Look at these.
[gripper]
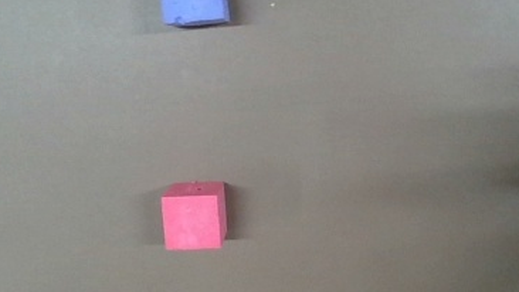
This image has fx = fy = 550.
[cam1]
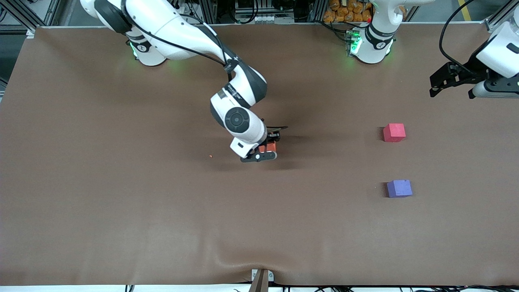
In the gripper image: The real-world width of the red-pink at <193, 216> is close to 7 cm.
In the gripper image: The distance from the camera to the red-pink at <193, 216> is 58 cm.
